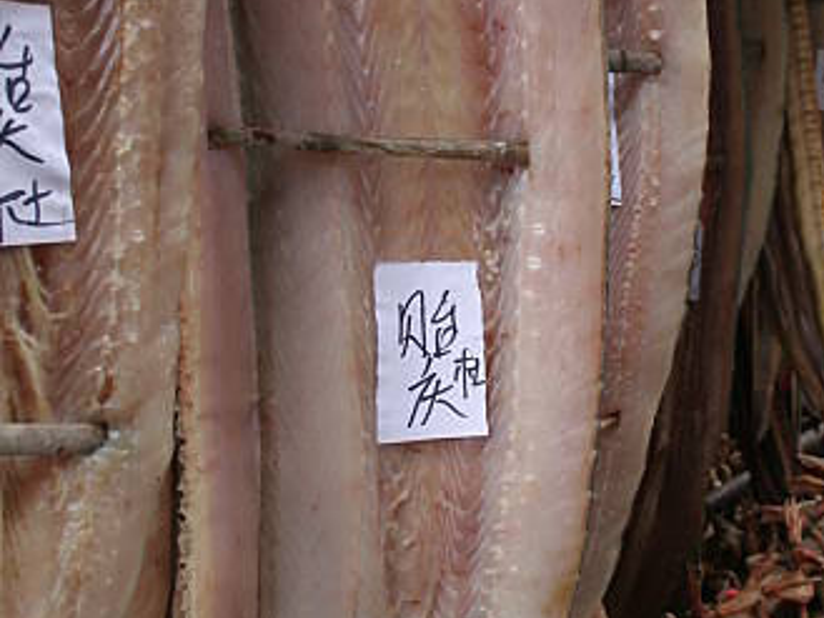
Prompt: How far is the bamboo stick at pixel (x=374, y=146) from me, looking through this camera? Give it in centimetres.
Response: ~154.1 cm

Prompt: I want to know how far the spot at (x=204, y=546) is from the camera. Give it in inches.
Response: ~57.9 in

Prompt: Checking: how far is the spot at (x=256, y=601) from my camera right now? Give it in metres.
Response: ~1.515 m

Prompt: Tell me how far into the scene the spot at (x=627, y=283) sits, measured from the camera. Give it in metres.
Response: ~1.724 m

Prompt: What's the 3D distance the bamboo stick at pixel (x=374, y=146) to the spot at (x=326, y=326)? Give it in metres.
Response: ~0.166 m

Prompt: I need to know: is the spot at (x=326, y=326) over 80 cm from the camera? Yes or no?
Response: yes

